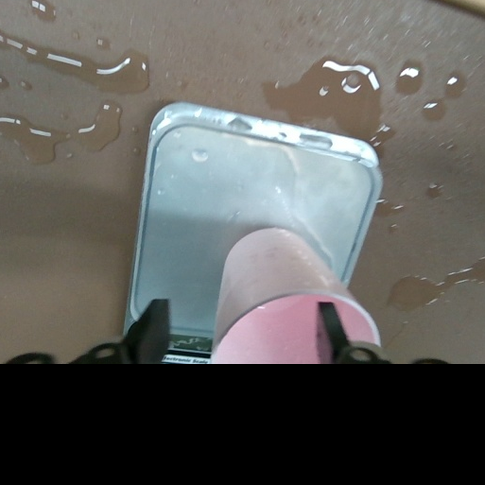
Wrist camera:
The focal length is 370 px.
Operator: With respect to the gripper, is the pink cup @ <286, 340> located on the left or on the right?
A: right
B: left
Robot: A
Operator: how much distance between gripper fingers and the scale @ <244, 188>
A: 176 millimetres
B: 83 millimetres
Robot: B
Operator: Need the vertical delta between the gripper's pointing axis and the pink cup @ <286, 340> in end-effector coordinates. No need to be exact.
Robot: Down 14 millimetres
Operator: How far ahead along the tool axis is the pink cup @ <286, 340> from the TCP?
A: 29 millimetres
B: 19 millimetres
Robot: B
